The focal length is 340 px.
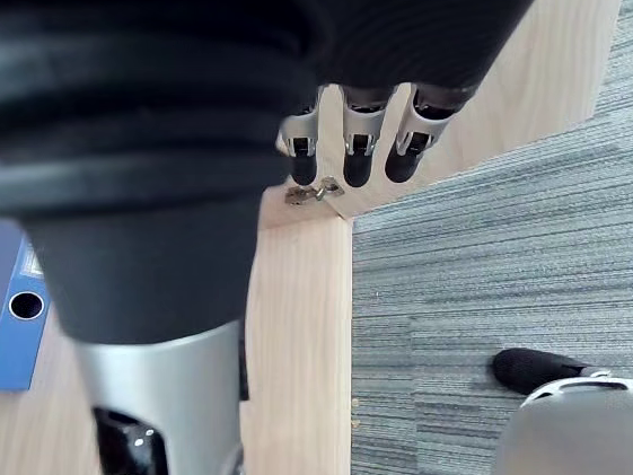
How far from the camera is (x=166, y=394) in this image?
0.052 m

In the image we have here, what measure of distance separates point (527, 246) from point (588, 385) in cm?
43.8

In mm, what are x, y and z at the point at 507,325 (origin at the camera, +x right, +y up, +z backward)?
(310, -144, -551)

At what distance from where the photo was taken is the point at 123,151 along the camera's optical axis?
46mm

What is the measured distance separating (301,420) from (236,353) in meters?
0.620

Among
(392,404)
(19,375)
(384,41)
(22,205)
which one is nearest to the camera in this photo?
(22,205)

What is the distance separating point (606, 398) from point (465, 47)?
19.5 centimetres

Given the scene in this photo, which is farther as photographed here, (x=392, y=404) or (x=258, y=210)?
(x=392, y=404)

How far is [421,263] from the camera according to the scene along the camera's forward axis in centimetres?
65.7

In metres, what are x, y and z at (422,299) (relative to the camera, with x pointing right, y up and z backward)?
(0.198, -0.117, -0.630)

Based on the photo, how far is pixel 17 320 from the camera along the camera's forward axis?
293mm

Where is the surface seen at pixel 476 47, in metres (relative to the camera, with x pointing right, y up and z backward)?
(0.034, 0.041, -0.077)

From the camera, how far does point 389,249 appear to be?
69.9 centimetres

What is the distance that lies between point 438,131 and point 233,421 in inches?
5.10

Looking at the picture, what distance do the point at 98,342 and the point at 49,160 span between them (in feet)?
0.090

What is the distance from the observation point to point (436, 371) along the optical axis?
57.3 cm

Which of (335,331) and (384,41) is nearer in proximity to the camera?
(384,41)

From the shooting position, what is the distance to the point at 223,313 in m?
0.058

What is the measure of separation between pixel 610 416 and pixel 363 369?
0.505 metres

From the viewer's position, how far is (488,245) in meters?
0.613

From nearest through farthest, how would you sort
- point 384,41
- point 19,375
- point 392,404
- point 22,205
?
point 22,205 < point 384,41 < point 19,375 < point 392,404

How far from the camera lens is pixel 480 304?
0.582 m
